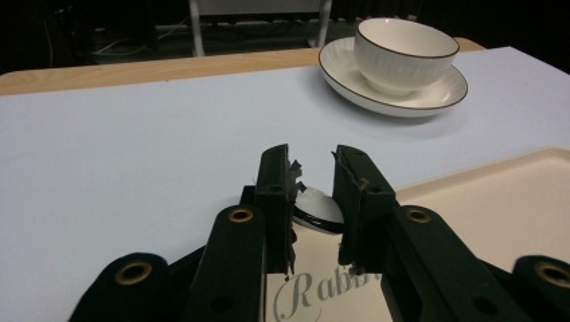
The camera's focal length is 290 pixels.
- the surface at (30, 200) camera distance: 218 millimetres.
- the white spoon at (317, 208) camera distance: 97 millimetres.
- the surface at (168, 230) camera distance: 210 millimetres.
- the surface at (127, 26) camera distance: 1559 millimetres.
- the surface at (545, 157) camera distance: 300 millimetres.
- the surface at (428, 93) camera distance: 354 millimetres.
